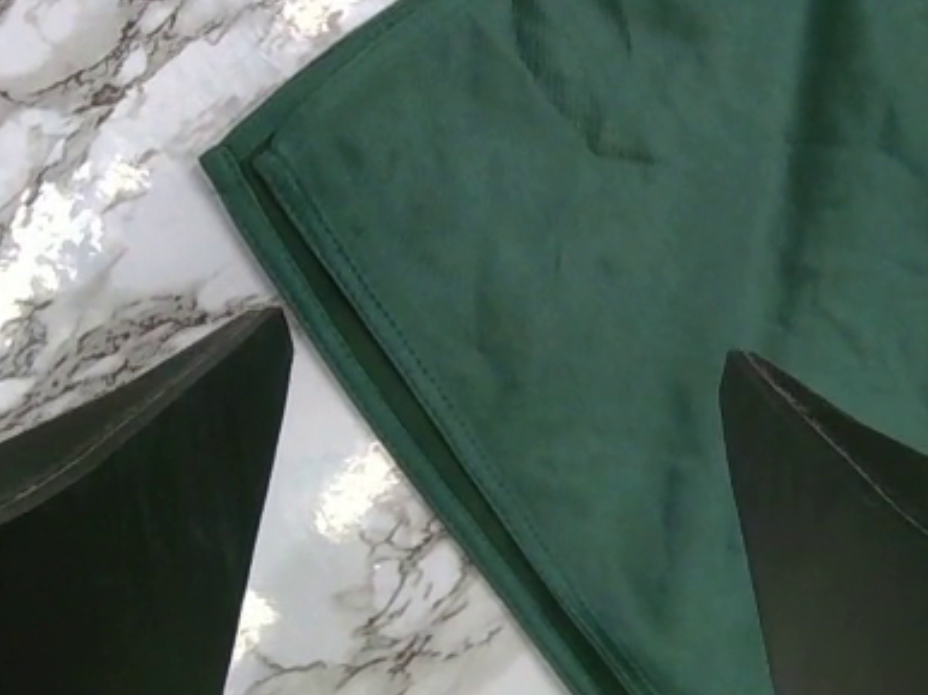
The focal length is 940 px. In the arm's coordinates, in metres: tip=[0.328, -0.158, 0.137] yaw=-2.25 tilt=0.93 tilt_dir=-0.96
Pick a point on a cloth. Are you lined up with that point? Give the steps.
Cloth: at (717, 111)
Spot straight below the gripper: (369, 325)
Offset right in the image ≈ 0.108 m
Offset up in the image ≈ 0.062 m
Image right, in the arm's axes = (cos(yaw), sin(yaw)) = (cos(-2.25), sin(-2.25)) = (-0.628, -0.778)
Image up, in the arm's axes = (-sin(yaw), cos(yaw)) = (0.778, -0.628)
Move = offset right × image right + offset up × image up = 0.108 × (-0.628, -0.778) + 0.062 × (0.778, -0.628) = (-0.020, -0.123) m
Target = tip + move = (0.328, -0.158) + (-0.020, -0.123) = (0.308, -0.281) m
Length of the move = √((-0.020)² + (-0.123)²) = 0.125 m
Lined up (within 0.02 m)? 0.125 ≥ 0.02, so no
